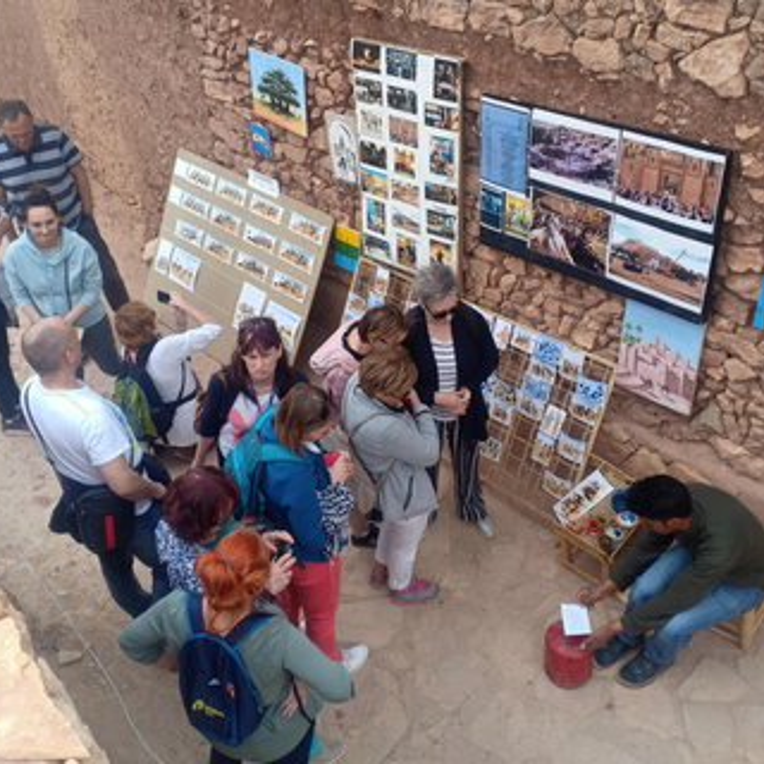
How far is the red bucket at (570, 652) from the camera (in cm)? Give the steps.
Opposite edges: (561, 621), (561, 688)
Actual span: about 34.7 cm
Span in the image = 688 - 621 = 67 px
Focal length: about 840 px
Depth = focal length * actual span / span in the image = 840 * 34.7 / 67 = 435.0 cm
